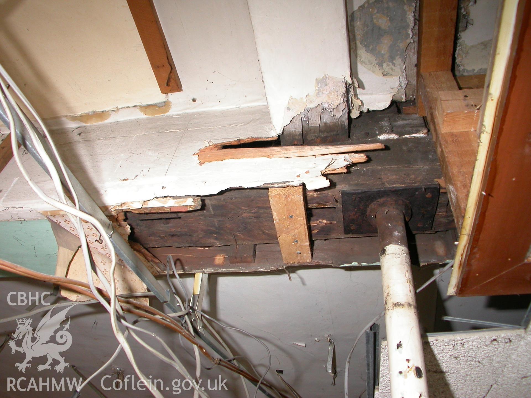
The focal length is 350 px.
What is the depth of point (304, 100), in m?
0.575
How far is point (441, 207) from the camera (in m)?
0.556
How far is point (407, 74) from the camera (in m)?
0.657
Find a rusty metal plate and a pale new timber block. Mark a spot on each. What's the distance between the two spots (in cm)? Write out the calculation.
Rusty metal plate: at (406, 193), depth: about 52.8 cm
Pale new timber block: at (291, 223), depth: about 58.2 cm
Gap across the image: about 17.5 cm
Depth gap = 58.2 - 52.8 = 5.4 cm
Distance = sqrt(gap across the image^2 + depth gap^2) = sqrt(17.5^2 + 5.4^2) = 18.3 cm
